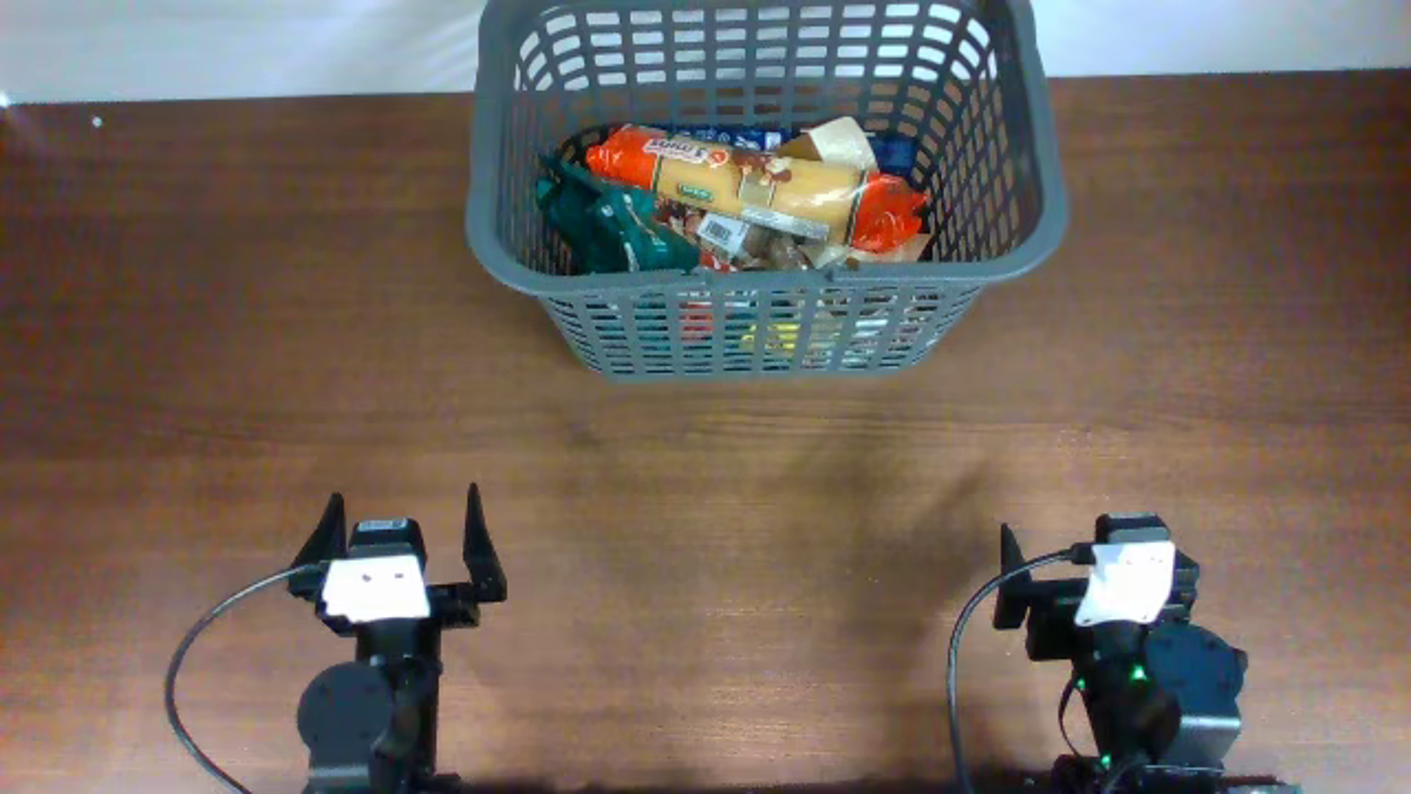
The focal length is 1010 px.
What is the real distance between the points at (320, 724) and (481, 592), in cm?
17.6
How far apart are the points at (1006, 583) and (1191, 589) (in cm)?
13.7
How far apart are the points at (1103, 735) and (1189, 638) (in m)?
0.098
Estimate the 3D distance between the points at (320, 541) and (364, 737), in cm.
18.4
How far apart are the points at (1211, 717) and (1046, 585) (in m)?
0.160
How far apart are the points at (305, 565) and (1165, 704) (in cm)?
56.7
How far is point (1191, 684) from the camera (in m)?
0.589
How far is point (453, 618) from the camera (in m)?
0.731
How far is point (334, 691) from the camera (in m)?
0.598
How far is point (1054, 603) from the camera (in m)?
0.710
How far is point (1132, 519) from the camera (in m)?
0.786
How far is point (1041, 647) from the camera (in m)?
0.739
